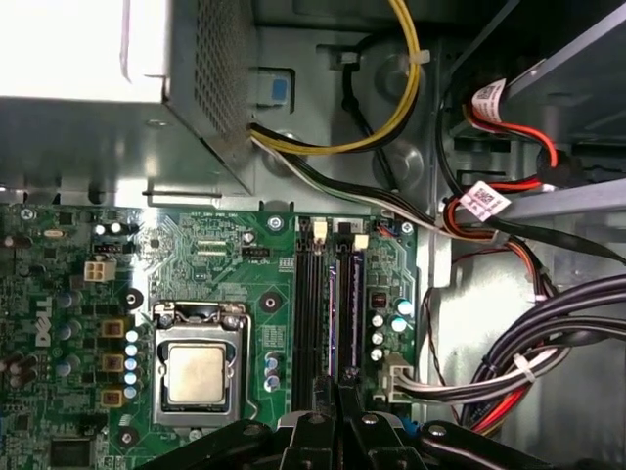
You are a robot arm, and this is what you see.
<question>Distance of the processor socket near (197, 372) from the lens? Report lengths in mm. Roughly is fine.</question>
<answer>Around 205 mm.</answer>
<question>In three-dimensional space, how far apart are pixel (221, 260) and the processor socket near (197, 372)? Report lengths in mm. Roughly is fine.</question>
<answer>About 60 mm apart.</answer>
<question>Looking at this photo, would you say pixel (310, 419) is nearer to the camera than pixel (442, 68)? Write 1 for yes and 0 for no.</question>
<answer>1</answer>
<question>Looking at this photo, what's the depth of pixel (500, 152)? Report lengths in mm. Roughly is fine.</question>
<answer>Around 224 mm.</answer>
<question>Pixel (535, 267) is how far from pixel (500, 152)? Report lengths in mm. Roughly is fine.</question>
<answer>Somewhere around 76 mm.</answer>
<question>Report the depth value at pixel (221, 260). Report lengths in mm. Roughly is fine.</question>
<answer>Close to 211 mm.</answer>
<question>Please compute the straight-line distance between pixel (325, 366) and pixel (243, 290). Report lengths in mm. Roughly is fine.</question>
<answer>61 mm</answer>
